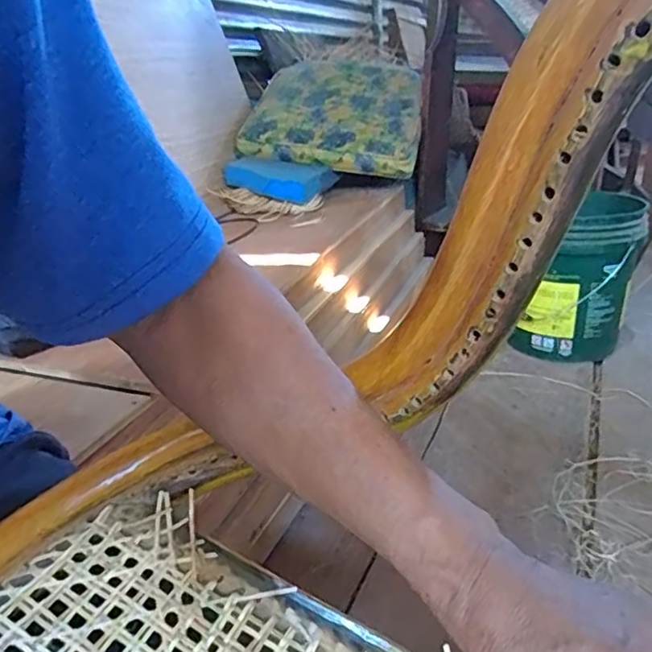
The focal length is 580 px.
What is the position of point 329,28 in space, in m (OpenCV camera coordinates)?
(0.014, -1.188, 2.317)

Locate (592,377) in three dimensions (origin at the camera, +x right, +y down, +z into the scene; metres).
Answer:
(0.573, 0.110, 1.250)

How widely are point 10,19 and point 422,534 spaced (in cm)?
26.3

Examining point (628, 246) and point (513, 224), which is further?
point (628, 246)

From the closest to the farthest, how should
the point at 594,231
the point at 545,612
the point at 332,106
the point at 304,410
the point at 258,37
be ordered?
the point at 545,612 → the point at 304,410 → the point at 594,231 → the point at 332,106 → the point at 258,37

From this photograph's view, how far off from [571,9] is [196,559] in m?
0.32

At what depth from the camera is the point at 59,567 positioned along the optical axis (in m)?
0.32

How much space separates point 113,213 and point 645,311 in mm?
1594

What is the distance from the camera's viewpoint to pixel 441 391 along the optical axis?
0.31m

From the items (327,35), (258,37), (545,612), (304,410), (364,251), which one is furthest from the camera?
(327,35)

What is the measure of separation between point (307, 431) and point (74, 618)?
0.516ft

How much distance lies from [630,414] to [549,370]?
0.21 metres

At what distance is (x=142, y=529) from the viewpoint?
340 millimetres

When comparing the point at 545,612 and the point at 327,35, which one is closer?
the point at 545,612

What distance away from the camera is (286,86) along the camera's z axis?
1602 millimetres

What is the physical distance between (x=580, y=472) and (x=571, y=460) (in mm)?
39

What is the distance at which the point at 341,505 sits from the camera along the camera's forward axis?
28.2 cm

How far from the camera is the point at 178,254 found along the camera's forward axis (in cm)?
26.7

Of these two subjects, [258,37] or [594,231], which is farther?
[258,37]

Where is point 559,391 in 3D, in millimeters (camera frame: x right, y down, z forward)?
(479, 134, 1188)

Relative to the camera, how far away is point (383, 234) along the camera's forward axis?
4.356 ft

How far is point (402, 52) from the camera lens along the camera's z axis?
2246 millimetres

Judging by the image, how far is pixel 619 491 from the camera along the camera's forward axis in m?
0.89
